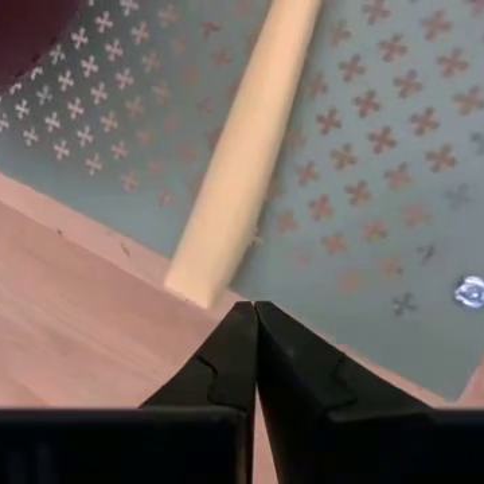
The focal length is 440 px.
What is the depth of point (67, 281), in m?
0.36
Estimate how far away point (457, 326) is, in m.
0.12
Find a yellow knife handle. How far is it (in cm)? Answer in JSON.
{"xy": [241, 162], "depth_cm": 12.9}
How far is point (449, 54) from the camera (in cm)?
11.4
